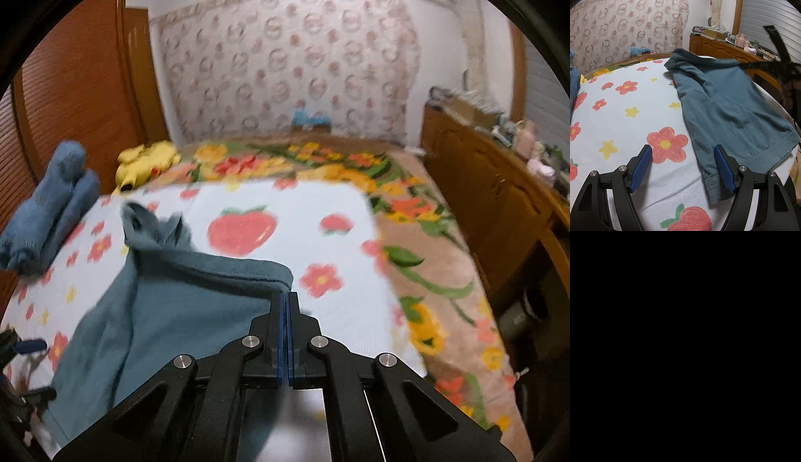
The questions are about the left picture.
Q: Estimate how far from the lens the yellow plush toy seen at column 148, row 162 is.
A: Roughly 889 mm
Q: Estimate how far from the lens the pants seen at column 199, row 292 is.
A: Roughly 167 mm
Q: Estimate how far from the lens the surface at column 185, row 363 is.
A: Roughly 63 mm
Q: Estimate how far from the lens the surface at column 143, row 155 is.
A: Roughly 897 mm
